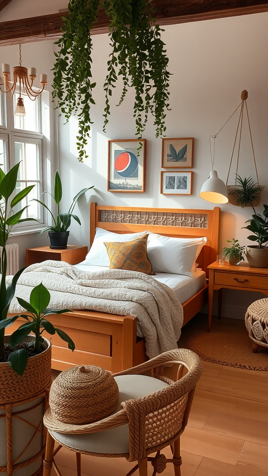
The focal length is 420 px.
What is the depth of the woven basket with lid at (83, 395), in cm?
159.7
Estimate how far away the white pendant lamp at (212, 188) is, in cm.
413.7
